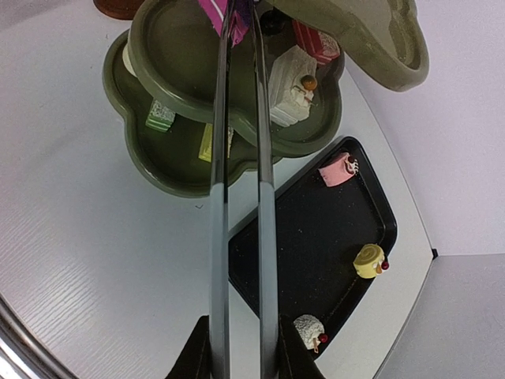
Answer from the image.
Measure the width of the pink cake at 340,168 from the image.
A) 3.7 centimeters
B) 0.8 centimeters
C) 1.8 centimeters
A) 3.7 centimeters
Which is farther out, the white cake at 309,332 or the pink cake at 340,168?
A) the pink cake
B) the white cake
A) the pink cake
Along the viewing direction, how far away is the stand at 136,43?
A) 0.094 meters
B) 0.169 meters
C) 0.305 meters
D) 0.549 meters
B) 0.169 meters
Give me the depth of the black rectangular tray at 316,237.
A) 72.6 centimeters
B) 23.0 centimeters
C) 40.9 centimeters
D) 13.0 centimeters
C) 40.9 centimeters
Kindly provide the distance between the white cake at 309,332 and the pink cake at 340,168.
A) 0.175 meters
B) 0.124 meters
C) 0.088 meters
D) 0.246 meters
D) 0.246 meters
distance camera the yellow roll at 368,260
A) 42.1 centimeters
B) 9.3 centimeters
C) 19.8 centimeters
A) 42.1 centimeters
